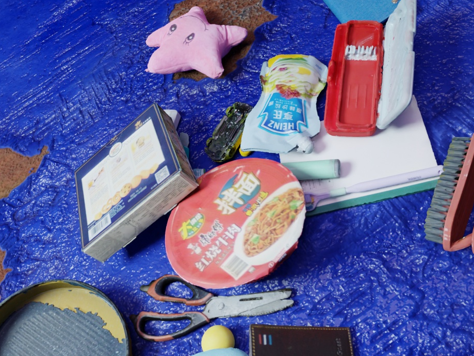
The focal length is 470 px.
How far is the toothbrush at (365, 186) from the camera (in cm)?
62.2
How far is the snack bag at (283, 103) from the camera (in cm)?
71.6
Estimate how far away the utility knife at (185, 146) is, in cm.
73.4
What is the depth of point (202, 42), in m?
0.79
